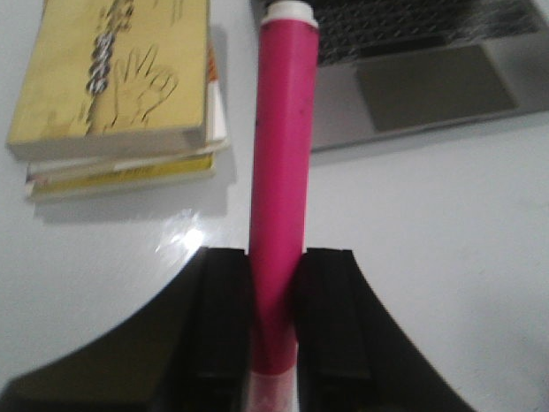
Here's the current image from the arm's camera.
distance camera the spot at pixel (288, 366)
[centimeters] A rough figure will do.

about 12cm

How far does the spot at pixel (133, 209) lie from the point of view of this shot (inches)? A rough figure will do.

about 14in

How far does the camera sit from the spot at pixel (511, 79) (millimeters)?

about 417mm

